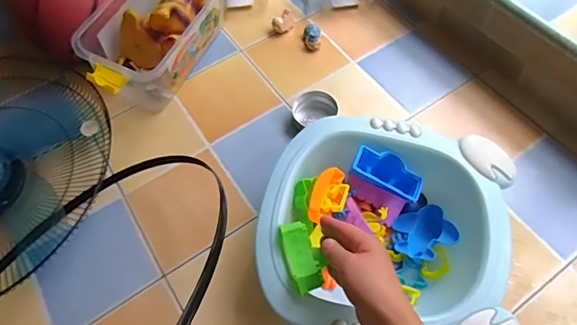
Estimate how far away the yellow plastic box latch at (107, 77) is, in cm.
67.0
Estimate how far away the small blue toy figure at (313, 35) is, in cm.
82.3
